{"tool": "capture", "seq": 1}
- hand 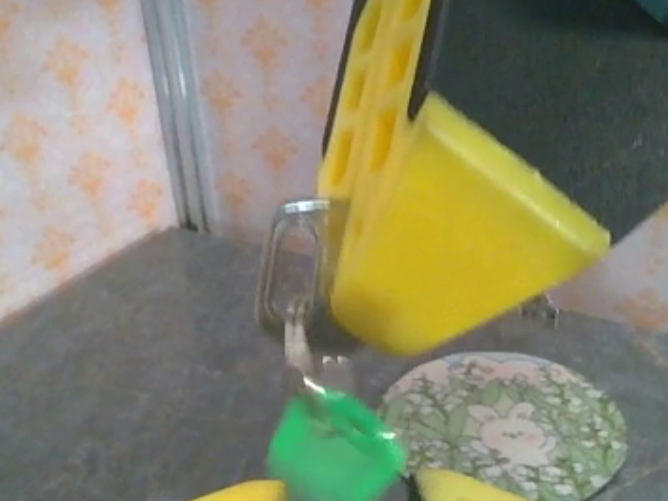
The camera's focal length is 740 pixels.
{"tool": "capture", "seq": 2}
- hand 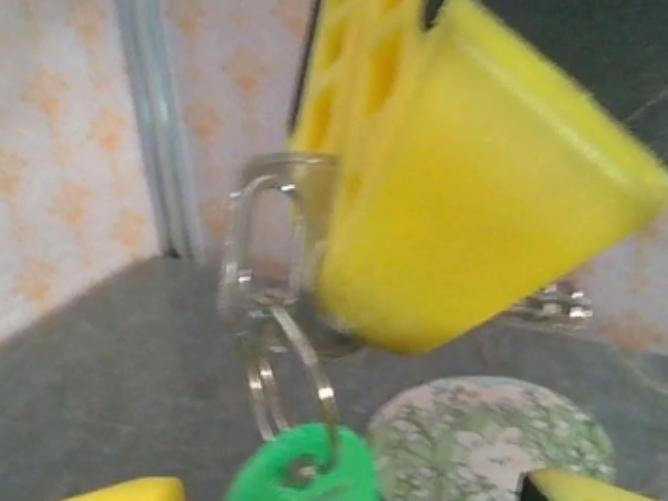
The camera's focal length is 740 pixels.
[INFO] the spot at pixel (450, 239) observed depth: 83 millimetres
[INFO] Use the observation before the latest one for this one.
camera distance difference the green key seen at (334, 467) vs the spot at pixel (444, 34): 21 millimetres
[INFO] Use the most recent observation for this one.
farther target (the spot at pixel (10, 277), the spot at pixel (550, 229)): the spot at pixel (10, 277)
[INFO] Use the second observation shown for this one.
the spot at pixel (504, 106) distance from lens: 76 millimetres
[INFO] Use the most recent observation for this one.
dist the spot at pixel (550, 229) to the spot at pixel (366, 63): 32 millimetres
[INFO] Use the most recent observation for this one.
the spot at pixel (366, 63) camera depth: 94 millimetres
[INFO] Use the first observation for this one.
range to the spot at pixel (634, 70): 107 millimetres
